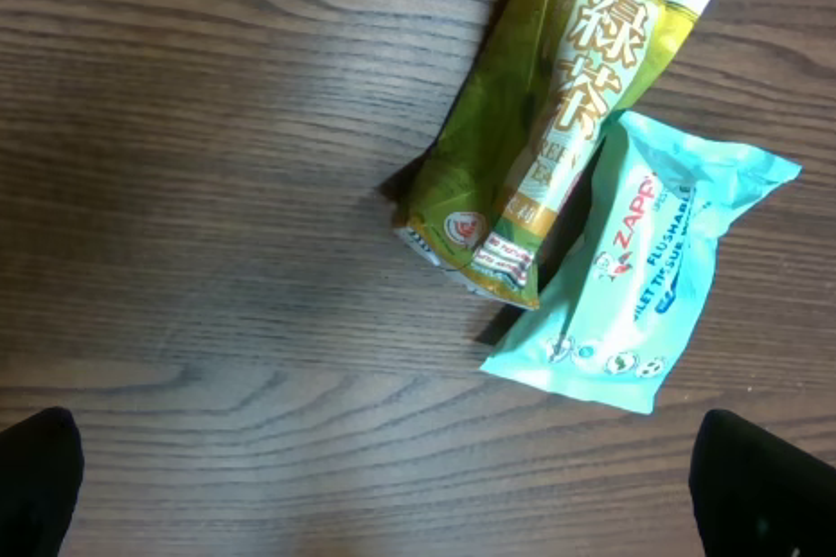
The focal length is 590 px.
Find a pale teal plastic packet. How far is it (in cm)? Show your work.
Pixel: (644, 270)
Endpoints: (571, 397), (708, 141)
Span in pixels = sqrt((708 - 571)^2 + (397 - 141)^2) = 290 px
True span: about 11.7 cm
Distance from the camera = focal length * true span / span in pixels = 590 * 11.7 / 290 = 23.8 cm
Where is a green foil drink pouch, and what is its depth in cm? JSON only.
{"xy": [563, 108], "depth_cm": 17.3}
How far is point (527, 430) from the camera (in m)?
0.28
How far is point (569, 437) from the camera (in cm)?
28.0
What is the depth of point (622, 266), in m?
0.22
